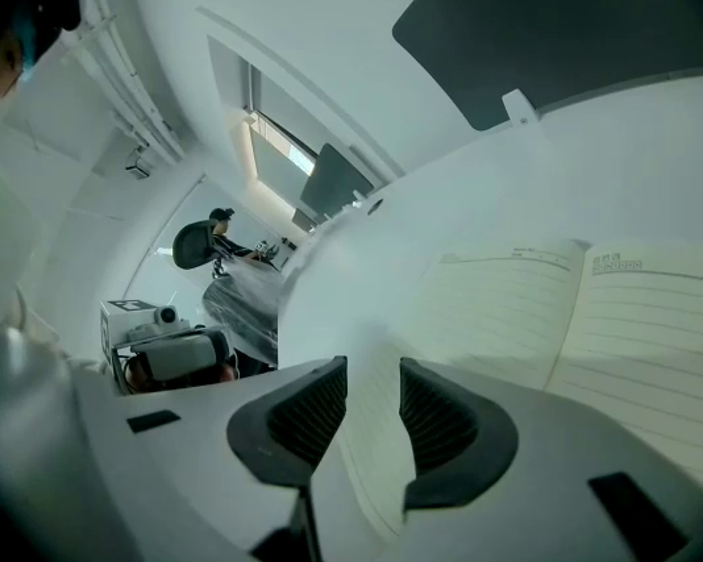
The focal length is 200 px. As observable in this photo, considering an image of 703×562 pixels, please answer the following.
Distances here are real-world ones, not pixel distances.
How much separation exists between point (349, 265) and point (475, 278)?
31.4 cm

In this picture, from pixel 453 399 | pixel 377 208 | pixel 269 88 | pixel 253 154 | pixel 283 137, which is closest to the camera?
pixel 453 399

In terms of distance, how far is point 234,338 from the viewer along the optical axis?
63.3cm

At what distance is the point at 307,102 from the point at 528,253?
0.791 meters

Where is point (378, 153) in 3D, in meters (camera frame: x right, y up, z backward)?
(0.086, 0.438, -0.596)

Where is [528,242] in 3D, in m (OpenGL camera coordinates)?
(0.152, 0.030, -0.131)

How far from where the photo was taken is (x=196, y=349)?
0.136 meters

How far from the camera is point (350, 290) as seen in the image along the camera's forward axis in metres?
0.363

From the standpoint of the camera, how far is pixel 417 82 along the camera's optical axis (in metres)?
0.312

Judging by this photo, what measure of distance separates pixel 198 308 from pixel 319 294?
0.468m

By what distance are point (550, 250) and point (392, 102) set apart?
543 mm

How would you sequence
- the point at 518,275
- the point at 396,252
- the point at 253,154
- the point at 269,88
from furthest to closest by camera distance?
the point at 253,154, the point at 269,88, the point at 396,252, the point at 518,275

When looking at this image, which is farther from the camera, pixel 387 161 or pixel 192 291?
pixel 192 291

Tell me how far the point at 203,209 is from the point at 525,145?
3.140 m

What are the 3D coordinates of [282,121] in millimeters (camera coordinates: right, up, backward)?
(-492, 1054, -1073)

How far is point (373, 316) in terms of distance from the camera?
26.3cm

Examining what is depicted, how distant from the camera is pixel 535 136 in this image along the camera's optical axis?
0.164 m

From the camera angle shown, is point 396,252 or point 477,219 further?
point 396,252

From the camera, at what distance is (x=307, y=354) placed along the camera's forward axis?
348 millimetres

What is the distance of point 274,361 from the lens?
69.2 cm

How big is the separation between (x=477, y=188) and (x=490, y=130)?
15.9 cm

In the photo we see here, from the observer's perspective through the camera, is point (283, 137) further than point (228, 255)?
Yes

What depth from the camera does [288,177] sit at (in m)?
1.742
